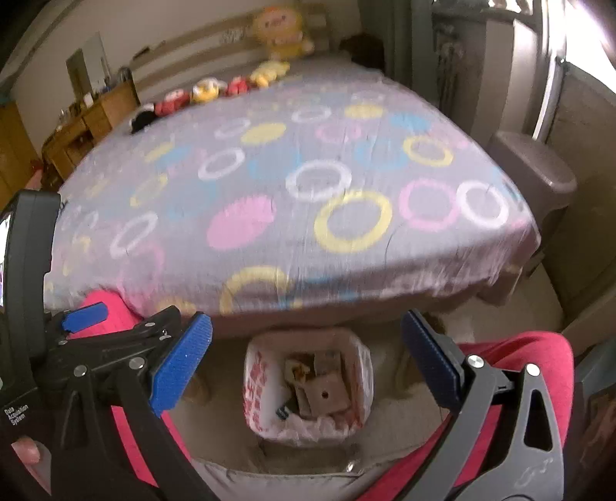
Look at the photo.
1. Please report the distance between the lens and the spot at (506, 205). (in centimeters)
The camera is 29.1cm from the spot at (506, 205).
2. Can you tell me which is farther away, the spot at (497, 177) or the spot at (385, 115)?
I think the spot at (385, 115).
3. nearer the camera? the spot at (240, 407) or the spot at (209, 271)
That's the spot at (209, 271).
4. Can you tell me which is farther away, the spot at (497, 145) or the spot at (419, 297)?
the spot at (497, 145)
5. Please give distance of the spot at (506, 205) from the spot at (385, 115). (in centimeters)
They're about 36.6cm apart.
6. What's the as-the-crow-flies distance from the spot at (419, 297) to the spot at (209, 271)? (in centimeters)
Just about 29.0cm.
